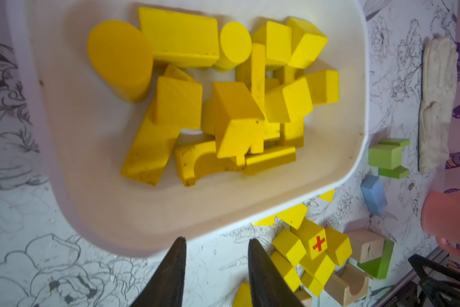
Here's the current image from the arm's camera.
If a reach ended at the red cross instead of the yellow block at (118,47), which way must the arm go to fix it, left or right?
Left.

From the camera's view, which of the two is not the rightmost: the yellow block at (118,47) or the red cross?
The yellow block.

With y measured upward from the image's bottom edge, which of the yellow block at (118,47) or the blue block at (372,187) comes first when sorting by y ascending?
The blue block.

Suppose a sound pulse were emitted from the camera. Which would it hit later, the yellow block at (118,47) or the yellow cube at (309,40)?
The yellow cube.

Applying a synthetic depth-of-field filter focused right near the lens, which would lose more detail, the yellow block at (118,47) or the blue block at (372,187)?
The blue block.

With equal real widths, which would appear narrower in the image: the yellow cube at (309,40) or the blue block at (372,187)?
The blue block.

